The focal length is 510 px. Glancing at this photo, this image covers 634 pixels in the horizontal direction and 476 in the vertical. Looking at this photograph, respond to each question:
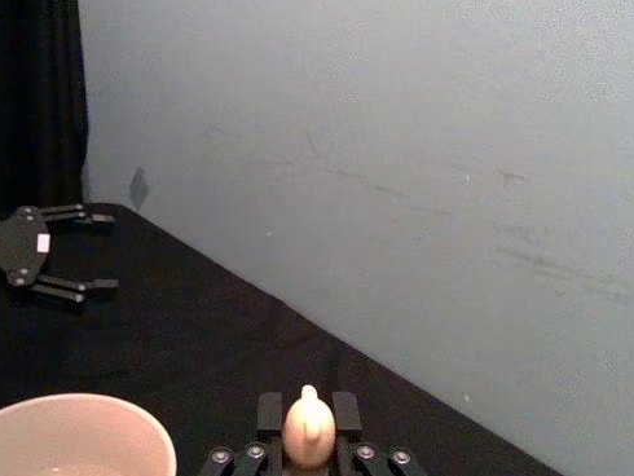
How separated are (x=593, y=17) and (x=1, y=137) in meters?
0.945

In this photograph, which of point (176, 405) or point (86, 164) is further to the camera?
point (86, 164)

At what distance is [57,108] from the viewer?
2.986 ft

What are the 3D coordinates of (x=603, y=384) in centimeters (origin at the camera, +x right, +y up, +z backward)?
(21.4, -11.0, -39.1)

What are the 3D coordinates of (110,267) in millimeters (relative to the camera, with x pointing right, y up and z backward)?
(-273, -39, -656)

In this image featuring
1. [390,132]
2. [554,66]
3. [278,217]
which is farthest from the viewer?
[278,217]

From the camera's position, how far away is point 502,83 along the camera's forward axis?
0.404m

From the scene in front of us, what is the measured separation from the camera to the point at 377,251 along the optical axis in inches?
20.39

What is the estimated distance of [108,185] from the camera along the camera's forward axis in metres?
0.935

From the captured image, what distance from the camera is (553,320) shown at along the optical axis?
1.342 ft

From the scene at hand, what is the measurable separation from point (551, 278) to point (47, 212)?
410mm

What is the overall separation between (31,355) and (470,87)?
0.458 m

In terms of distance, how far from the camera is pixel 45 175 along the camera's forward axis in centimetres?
94.1

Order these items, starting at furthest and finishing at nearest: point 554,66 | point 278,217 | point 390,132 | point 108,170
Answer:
point 108,170 > point 278,217 > point 390,132 > point 554,66

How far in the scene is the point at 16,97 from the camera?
901 mm

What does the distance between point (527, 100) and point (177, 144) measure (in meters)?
0.502

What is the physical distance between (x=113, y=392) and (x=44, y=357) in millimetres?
88

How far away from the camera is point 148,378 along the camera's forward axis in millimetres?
453

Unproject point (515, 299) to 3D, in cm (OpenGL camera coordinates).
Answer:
(16.2, -5.1, -42.7)

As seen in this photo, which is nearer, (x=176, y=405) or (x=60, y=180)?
(x=176, y=405)

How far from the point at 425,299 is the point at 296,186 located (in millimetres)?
195

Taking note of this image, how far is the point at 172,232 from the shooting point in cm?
79.3

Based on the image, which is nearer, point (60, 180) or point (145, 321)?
point (145, 321)
